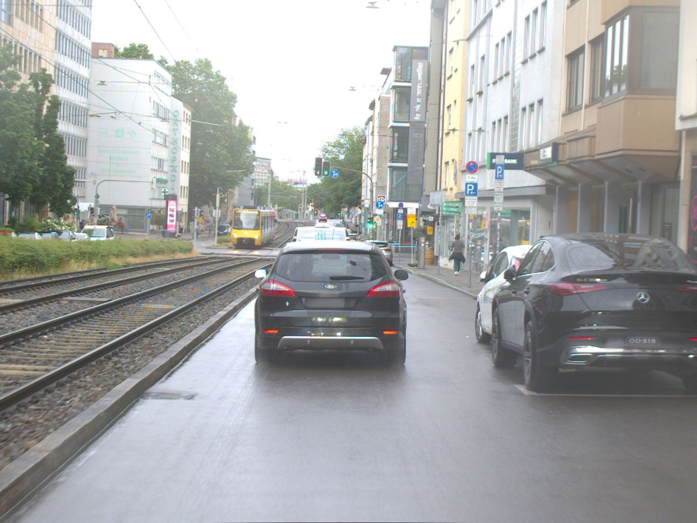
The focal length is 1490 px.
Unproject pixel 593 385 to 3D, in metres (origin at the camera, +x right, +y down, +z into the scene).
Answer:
(2.33, 1.16, 14.21)

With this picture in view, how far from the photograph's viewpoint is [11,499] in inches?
315

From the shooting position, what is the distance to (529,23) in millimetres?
49419

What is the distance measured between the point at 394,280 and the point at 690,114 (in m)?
11.2

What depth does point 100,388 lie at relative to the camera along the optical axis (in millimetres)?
14408

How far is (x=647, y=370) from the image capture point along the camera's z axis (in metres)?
14.2

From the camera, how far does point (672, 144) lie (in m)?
26.6

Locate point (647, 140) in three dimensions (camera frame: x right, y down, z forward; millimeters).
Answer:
(5344, -2153, 26721)

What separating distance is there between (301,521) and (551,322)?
6.77 meters

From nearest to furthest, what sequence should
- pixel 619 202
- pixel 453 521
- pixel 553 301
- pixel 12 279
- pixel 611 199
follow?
pixel 453 521 < pixel 553 301 < pixel 619 202 < pixel 12 279 < pixel 611 199

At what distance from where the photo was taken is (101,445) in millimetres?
10704

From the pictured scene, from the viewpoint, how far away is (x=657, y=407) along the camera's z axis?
1418 cm

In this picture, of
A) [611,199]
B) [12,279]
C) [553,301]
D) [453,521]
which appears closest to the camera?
[453,521]

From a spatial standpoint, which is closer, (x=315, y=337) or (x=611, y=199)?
(x=315, y=337)

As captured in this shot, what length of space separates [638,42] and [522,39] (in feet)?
77.7

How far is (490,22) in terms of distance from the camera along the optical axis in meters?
67.6

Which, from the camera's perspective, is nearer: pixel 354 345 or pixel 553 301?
pixel 553 301

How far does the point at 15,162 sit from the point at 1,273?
111 feet

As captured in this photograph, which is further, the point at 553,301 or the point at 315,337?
the point at 315,337

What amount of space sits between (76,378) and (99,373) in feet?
2.60

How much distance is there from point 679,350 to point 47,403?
5.92m

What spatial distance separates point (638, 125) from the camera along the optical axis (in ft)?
87.8

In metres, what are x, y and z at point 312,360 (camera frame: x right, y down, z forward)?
(-0.39, 1.08, 16.48)
